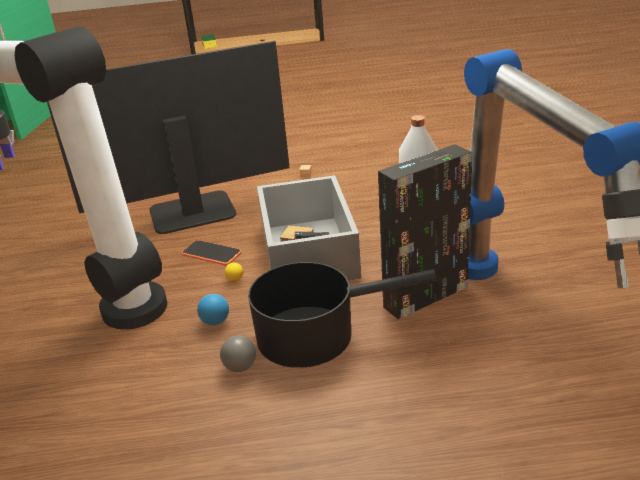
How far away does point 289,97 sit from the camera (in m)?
2.68

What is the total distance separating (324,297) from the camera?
1493 mm

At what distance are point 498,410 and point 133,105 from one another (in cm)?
112.3

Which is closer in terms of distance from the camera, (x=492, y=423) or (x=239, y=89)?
(x=492, y=423)

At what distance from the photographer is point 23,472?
3.894ft

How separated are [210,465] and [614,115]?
1776 mm

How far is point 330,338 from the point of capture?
52.86 inches

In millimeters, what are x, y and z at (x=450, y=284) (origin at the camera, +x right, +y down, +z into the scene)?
(278, 95, 1505)

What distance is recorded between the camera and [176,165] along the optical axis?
5.993 ft

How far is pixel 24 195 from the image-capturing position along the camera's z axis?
6.955 ft

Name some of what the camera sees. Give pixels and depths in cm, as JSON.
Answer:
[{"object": "pot", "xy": [306, 301], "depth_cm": 151.2}, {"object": "ball", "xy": [238, 353], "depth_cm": 132.1}]

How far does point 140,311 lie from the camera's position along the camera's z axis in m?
1.50

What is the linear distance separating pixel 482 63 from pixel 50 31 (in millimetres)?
2000

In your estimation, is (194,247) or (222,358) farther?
(194,247)

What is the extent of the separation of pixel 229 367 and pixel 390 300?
14.24 inches

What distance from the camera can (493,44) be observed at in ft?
10.03

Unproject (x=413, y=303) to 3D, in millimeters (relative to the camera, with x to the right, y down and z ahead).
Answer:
(194, 132, 1467)

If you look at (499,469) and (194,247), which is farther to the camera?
(194,247)
